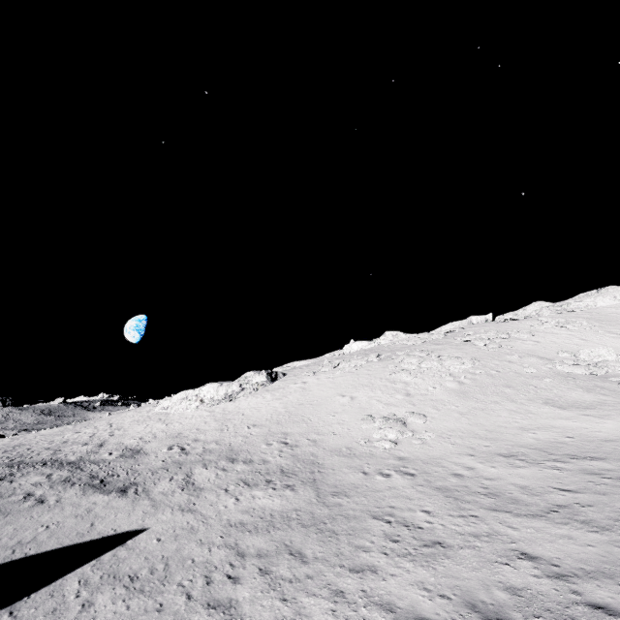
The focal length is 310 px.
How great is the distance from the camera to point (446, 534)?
10180mm

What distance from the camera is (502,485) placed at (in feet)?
41.9

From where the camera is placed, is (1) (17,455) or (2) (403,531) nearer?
(2) (403,531)

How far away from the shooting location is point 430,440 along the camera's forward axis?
1841 centimetres

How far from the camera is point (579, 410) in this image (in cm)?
1925

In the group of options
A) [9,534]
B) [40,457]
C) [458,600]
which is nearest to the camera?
[458,600]

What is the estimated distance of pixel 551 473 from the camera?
13.2 m

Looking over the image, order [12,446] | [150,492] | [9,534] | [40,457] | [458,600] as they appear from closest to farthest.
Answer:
[458,600], [9,534], [150,492], [40,457], [12,446]

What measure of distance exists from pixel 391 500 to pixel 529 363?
2225cm

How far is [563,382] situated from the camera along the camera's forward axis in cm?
2341

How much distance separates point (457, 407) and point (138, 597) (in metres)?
20.5

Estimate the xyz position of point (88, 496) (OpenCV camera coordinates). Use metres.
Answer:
(-11.30, 9.52, 15.82)

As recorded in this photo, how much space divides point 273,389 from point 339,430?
1508 cm

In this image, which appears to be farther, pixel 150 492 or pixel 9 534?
pixel 150 492

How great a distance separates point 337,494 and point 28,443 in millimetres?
36124

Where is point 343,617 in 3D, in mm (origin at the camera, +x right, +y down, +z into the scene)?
(813, 7480, 7539)

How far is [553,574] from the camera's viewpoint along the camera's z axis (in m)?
7.92

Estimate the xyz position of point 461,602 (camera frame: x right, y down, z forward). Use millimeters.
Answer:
(3676, 7081, 7516)

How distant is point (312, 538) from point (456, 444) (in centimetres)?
1049

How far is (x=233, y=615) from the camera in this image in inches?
316

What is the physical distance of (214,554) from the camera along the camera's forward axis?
1066cm

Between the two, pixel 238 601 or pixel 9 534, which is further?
pixel 9 534

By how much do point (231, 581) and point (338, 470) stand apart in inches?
319
